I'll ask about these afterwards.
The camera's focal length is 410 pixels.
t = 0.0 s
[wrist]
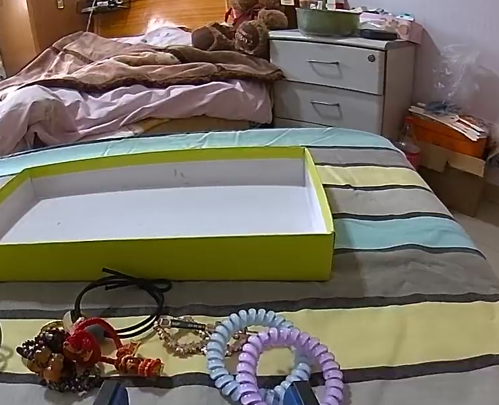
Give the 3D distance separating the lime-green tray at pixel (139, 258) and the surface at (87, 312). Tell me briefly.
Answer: Close to 1.8 inches.
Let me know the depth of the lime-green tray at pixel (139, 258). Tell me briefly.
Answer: Around 9.4 inches.
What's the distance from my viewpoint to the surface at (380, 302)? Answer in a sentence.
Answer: The camera is 9.0 inches from the surface at (380, 302).
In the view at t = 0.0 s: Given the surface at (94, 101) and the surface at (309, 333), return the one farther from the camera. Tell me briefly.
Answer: The surface at (94, 101), I'd say.
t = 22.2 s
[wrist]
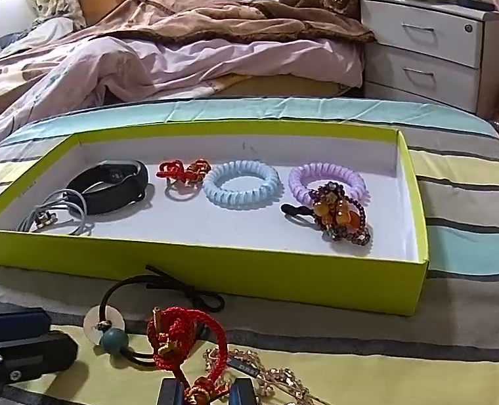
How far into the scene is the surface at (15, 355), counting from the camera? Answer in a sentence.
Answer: The depth is 5.6 inches.
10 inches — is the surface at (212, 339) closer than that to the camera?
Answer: yes
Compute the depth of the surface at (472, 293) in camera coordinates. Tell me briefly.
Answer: About 7.4 inches.
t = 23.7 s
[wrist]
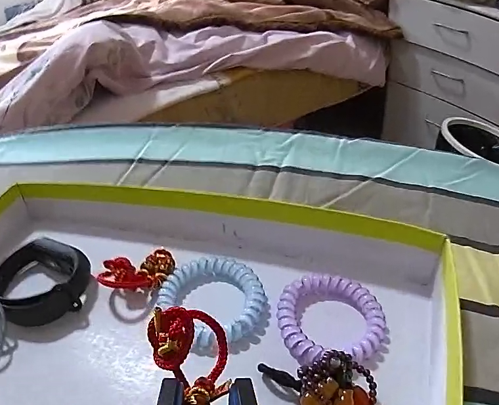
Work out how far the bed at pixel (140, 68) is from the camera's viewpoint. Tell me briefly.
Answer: Roughly 30.5 inches from the viewpoint.
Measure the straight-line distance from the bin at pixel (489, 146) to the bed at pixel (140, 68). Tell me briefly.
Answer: 33.6 inches or so.
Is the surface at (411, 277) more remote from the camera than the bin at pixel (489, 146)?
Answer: no
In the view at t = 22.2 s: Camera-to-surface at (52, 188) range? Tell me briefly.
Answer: Roughly 12.5 inches.
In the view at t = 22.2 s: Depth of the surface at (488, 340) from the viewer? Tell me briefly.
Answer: Depth: 6.4 inches.
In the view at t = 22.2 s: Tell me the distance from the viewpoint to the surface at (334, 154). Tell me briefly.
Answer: Around 12.0 inches.
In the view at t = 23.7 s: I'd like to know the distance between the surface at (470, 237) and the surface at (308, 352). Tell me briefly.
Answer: roughly 5.6 inches
